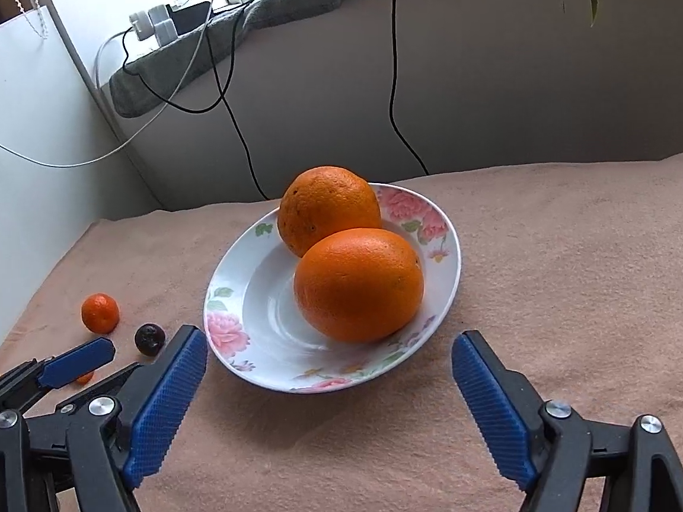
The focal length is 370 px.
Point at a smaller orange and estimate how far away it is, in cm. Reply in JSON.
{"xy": [98, 312], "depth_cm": 30.0}
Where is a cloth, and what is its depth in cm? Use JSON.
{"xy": [361, 507], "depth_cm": 14.2}
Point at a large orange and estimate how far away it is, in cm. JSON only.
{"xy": [358, 282], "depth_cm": 17.8}
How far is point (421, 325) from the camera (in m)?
0.19
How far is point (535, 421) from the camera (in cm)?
6.5
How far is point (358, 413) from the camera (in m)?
0.19
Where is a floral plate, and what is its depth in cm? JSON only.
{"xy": [257, 330], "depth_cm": 23.9}
